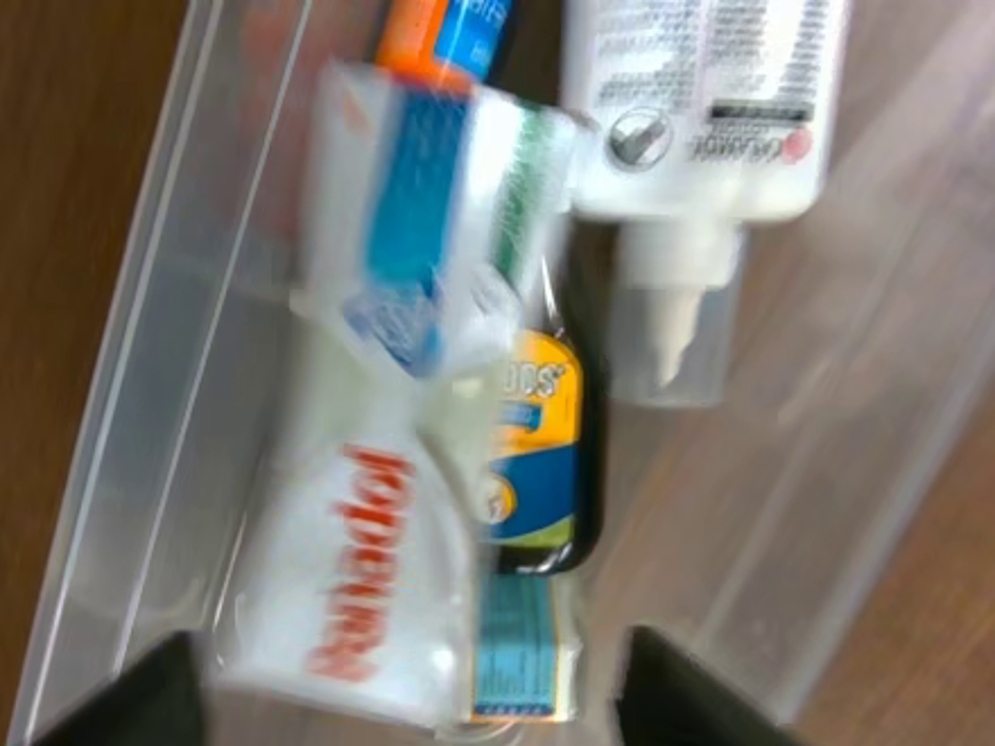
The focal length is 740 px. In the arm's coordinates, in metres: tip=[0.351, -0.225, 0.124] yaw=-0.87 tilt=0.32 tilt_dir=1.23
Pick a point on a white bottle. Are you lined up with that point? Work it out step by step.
White bottle: pixel (699, 77)
Going straight down, the gripper lands at: (467, 500)
Offset right in the image ≈ 0.047 m
Offset up in the image ≈ 0.095 m
Image right, in the arm's axes = (cos(yaw), sin(yaw)) = (cos(-0.87), sin(-0.87)) = (0.645, -0.764)
Image up, in the arm's axes = (-sin(yaw), cos(yaw)) = (0.764, 0.645)
Move = offset right · image right + offset up · image up = 0.047 · (0.645, -0.764) + 0.095 · (0.764, 0.645) = (0.103, 0.025) m
New position = tip + move = (0.351, -0.225) + (0.103, 0.025) = (0.454, -0.200) m
Distance to move = √(0.103² + 0.025²) = 0.106 m
Lined up (within 0.02 m)? 0.106 ≥ 0.02, so no
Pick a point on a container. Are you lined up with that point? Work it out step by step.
Container: pixel (765, 489)
Going straight down, the gripper lands at: (467, 500)
Offset right in the image ≈ 0.083 m
Offset up in the image ≈ -0.011 m
Image right, in the arm's axes = (cos(yaw), sin(yaw)) = (cos(-0.87), sin(-0.87)) = (0.645, -0.764)
Image up, in the arm's axes = (-sin(yaw), cos(yaw)) = (0.764, 0.645)
Move = offset right · image right + offset up · image up = 0.083 · (0.645, -0.764) + (-0.011) · (0.764, 0.645) = (0.045, -0.071) m
New position = tip + move = (0.351, -0.225) + (0.045, -0.071) = (0.396, -0.296) m
Distance to move = √(0.045² + (-0.071)²) = 0.084 m
Lined up (within 0.02 m)? 0.084 ≥ 0.02, so no
